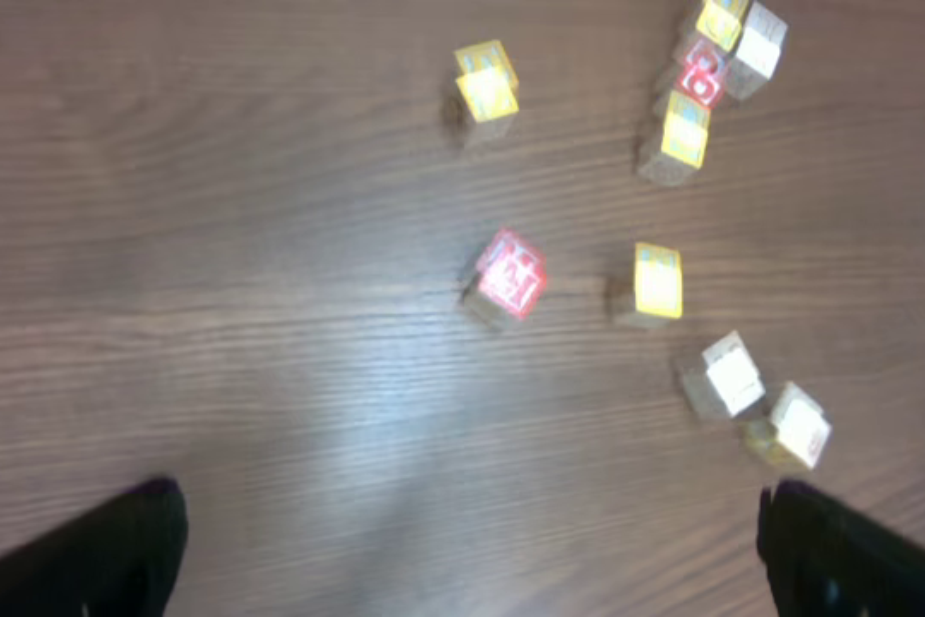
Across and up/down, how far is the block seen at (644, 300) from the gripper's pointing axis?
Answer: Right by 4.0 inches, down by 2.4 inches.
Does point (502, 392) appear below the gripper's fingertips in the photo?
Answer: No.
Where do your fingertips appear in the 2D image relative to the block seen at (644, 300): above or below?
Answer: Below.
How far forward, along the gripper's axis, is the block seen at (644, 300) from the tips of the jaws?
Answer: 8.4 inches.
